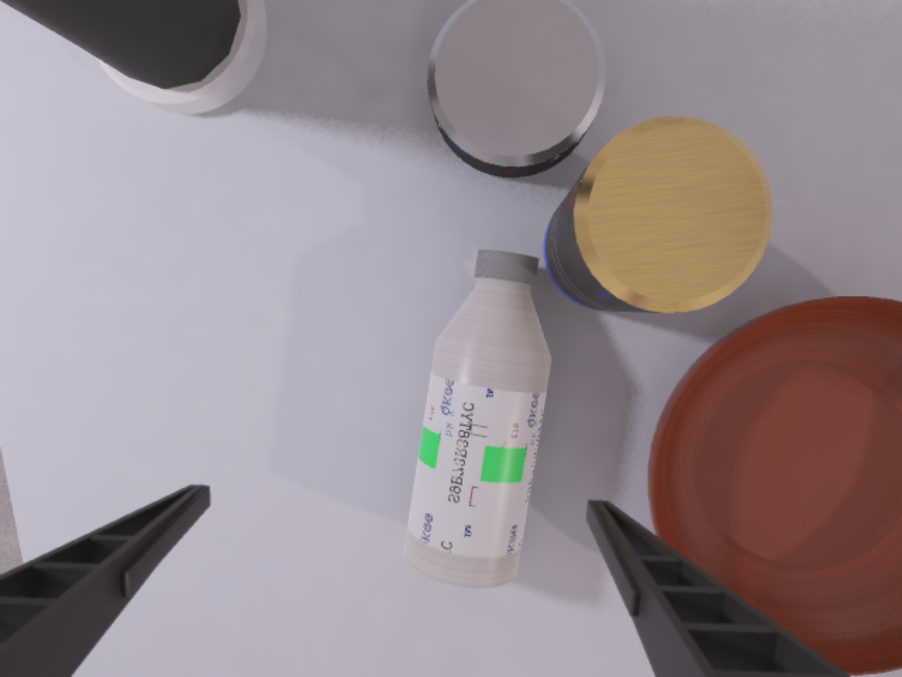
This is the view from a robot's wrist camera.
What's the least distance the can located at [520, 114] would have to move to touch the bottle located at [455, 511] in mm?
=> 41
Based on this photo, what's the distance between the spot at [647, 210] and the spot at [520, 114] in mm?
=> 111
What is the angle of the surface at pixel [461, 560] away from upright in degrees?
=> 89
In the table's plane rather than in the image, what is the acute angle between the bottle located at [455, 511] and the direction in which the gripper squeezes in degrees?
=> 83
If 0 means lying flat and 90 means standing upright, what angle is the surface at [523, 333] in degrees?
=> 41
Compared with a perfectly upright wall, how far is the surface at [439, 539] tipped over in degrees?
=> 66
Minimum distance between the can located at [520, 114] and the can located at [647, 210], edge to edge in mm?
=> 17
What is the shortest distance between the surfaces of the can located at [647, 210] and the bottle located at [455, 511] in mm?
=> 5
